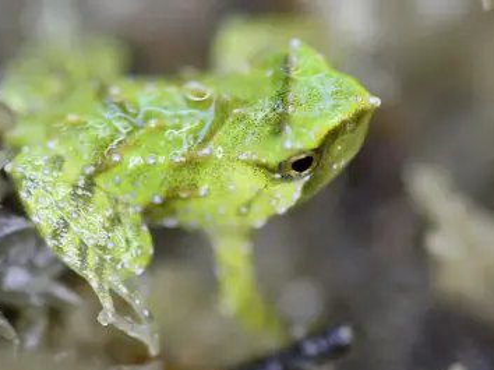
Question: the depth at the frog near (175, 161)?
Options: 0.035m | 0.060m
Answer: 0.060m

